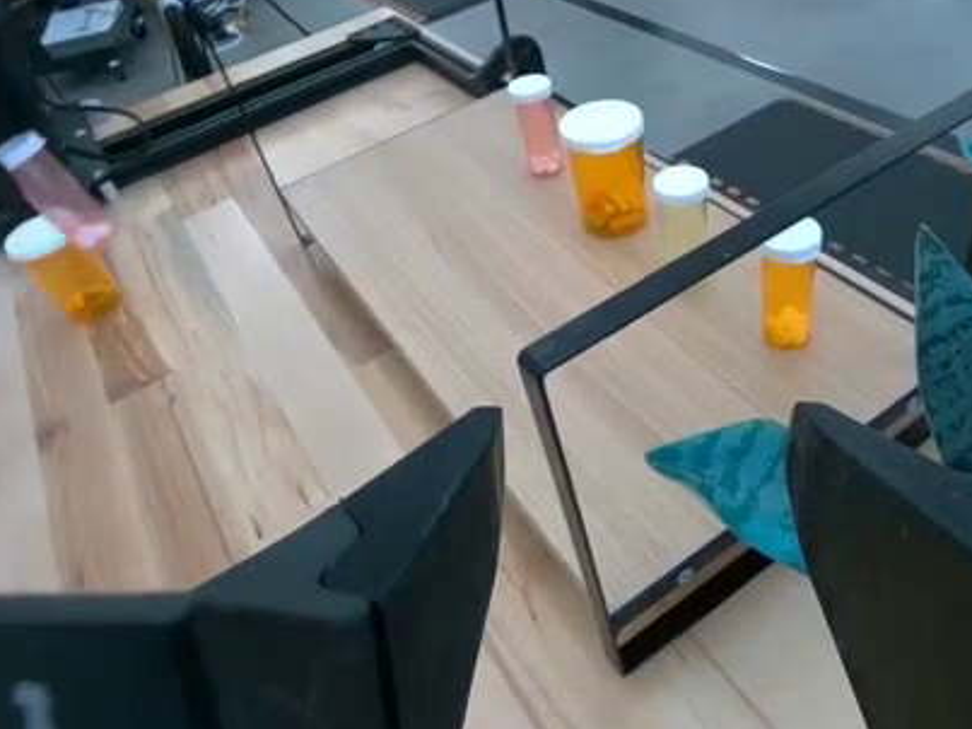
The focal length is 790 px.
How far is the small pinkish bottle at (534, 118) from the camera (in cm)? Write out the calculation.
True size ≈ 6.3 cm
Opposite edges: (528, 75), (544, 175)
Size in the image = √((544 − 528)² + (175 − 75)²) = 101 px
Distance from the camera = focal length × true size / size in the image = 790 × 6.3 / 101 = 49.3 cm
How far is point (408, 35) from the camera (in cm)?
81.1
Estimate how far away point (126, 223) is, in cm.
64.5
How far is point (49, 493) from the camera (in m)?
0.432
